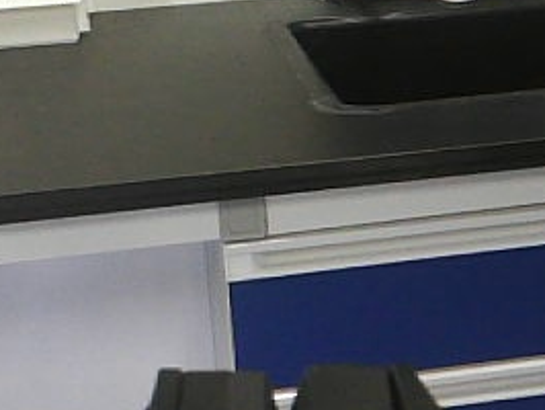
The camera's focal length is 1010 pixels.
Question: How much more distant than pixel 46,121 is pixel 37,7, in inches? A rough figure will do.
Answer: Estimated 11 inches.

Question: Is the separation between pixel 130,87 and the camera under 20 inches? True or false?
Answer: false

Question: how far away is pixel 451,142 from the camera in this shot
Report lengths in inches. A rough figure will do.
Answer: 33 inches.

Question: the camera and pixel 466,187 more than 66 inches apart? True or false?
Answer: false

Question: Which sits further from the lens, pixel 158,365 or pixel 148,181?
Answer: My answer is pixel 158,365.

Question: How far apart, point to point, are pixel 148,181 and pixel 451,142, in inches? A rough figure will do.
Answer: Somewhere around 10 inches.

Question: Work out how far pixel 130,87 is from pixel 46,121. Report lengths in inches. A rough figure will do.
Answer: Around 5 inches.

